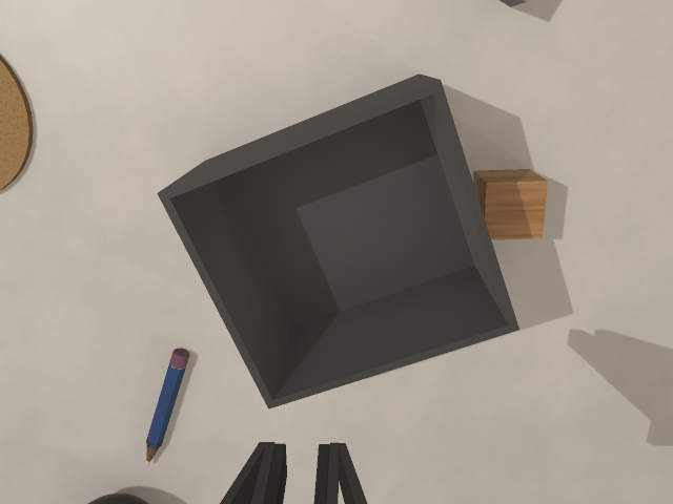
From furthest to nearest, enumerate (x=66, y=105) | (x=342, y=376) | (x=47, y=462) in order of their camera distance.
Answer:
1. (x=47, y=462)
2. (x=66, y=105)
3. (x=342, y=376)

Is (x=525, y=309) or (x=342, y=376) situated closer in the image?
(x=342, y=376)

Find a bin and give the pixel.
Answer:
(345,244)

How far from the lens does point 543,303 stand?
32.6 cm

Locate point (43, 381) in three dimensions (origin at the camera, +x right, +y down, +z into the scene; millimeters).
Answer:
(-196, 87, 358)

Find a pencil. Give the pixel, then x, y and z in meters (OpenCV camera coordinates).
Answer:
(166,401), at (-0.110, 0.097, 0.348)

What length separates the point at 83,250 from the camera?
325mm

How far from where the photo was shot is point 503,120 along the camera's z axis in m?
0.29

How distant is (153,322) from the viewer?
13.39 inches

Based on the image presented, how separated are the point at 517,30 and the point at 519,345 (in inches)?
7.27

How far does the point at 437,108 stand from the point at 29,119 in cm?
22.6

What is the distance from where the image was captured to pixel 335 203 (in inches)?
12.04

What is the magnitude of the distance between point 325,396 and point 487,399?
10.6 cm

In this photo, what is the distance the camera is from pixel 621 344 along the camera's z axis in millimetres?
334

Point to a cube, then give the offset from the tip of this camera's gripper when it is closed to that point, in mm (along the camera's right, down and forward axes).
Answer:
[512,203], offset (97, -70, 157)

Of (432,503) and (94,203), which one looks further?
(432,503)

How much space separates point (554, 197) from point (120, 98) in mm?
248

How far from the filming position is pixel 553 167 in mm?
297

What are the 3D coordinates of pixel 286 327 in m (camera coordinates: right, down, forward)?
(-0.031, 0.046, 0.328)

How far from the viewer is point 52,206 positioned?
0.32 meters
